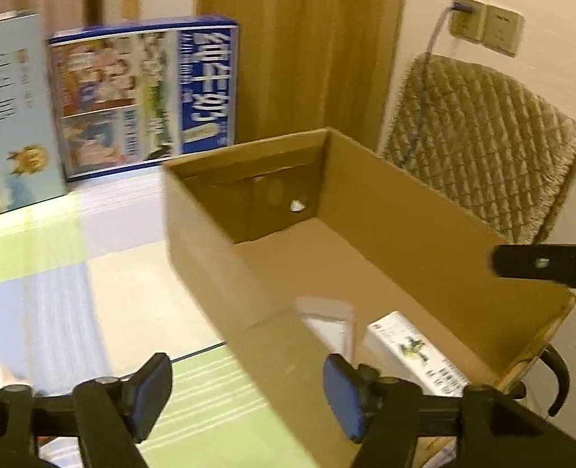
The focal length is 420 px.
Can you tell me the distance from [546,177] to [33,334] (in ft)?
2.552

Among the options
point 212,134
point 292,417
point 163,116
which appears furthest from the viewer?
point 212,134

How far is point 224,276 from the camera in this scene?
31.2cm

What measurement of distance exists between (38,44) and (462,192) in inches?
30.19

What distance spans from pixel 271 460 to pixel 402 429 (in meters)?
0.251

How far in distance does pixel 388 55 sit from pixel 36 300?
0.879 m

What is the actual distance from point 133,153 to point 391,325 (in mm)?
451

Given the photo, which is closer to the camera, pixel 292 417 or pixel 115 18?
pixel 292 417

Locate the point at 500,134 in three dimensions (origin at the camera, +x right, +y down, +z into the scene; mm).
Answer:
(399, -190, 692)

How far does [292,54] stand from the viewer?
760 mm

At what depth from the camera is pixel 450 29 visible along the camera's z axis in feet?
2.512

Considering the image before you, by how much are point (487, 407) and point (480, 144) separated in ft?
2.485

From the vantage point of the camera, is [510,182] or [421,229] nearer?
[421,229]

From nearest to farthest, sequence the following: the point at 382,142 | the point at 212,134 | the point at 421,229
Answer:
1. the point at 421,229
2. the point at 212,134
3. the point at 382,142

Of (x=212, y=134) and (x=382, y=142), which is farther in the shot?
(x=382, y=142)

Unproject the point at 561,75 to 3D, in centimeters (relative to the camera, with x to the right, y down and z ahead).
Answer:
(50.3, -29.3, 60.1)

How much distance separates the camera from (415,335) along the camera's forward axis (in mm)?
368

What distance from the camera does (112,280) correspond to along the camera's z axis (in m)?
0.420

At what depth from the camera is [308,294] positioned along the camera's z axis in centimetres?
43.9

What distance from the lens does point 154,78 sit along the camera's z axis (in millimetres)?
547

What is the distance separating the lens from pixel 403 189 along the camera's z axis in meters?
0.417

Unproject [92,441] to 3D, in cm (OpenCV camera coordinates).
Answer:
(-3.6, 3.9, 6.5)

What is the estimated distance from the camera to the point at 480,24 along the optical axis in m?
0.703
